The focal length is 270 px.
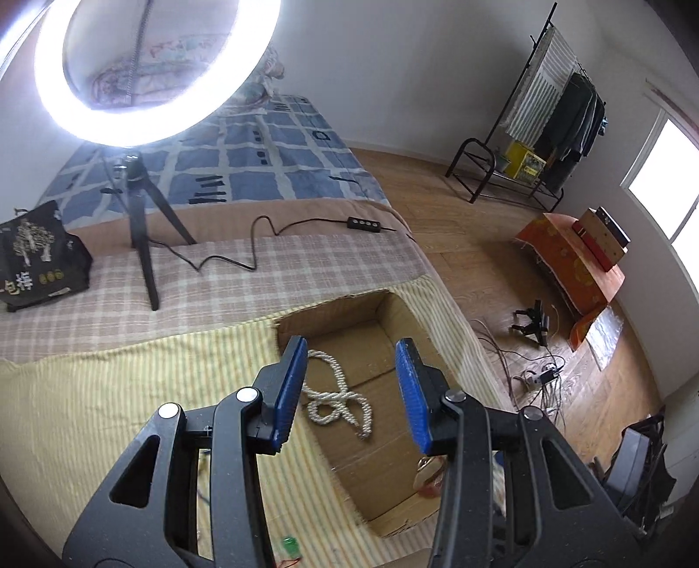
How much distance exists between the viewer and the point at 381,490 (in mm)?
230

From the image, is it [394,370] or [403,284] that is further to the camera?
[403,284]

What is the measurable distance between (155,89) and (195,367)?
1.003ft

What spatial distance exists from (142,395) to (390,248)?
0.473 meters

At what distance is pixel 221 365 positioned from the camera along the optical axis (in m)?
0.281

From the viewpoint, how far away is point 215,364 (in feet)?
0.915

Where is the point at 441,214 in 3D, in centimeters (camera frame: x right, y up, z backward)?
(49.4, 33.5, -138.7)

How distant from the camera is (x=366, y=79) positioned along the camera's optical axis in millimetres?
1282

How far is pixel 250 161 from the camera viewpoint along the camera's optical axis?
2.058 feet

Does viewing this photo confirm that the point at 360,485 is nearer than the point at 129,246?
Yes

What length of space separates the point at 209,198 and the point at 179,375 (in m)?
0.371

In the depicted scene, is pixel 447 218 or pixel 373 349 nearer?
pixel 373 349

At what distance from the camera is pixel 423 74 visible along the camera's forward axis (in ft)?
4.321

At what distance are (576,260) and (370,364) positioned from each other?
144.9 centimetres

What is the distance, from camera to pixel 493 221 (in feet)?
5.219

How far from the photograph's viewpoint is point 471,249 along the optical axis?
1253 millimetres

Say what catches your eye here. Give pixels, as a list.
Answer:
- watch [430,473]
- necklace [336,398]

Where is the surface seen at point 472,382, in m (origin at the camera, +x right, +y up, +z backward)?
(0.188, -0.165, -0.362)
